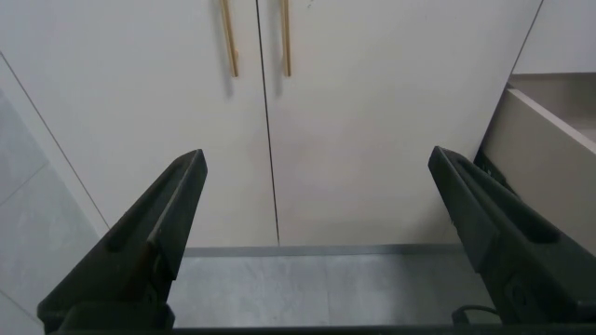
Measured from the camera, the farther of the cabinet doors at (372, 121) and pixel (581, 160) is the cabinet doors at (372, 121).
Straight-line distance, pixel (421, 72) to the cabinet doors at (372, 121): 10.4 cm.
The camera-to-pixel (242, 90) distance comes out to 47.4 cm.
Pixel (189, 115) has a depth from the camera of 50.1 cm.
